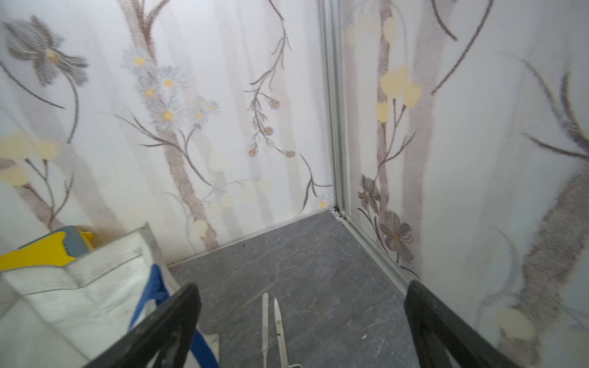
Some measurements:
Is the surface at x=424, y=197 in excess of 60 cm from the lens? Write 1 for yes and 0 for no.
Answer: 0
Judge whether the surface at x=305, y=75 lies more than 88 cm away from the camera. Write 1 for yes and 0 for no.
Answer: 0
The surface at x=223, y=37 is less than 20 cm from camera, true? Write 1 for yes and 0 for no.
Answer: 0
